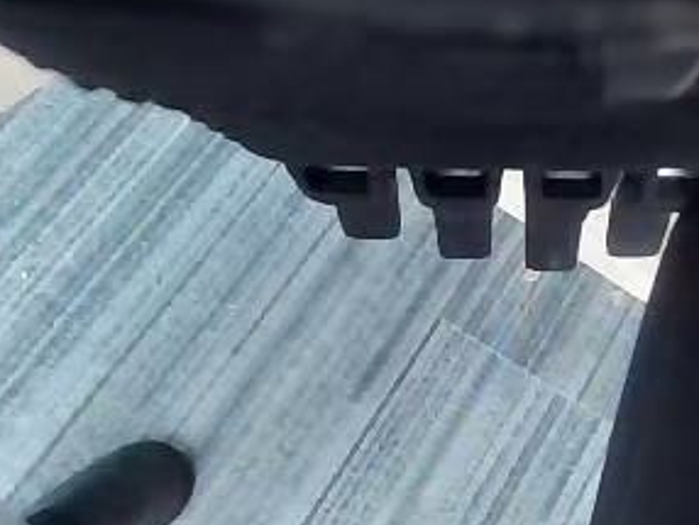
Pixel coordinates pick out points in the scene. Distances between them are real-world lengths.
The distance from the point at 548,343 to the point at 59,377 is 14.6 inches.
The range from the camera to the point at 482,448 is 22.3 inches.
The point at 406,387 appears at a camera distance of 22.9 inches.
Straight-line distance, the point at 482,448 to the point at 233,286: 9.2 inches.
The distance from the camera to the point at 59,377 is 22.9 inches.
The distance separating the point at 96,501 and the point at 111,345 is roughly 4.7 inches.
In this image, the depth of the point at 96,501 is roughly 20.5 inches.
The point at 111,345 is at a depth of 23.2 inches.
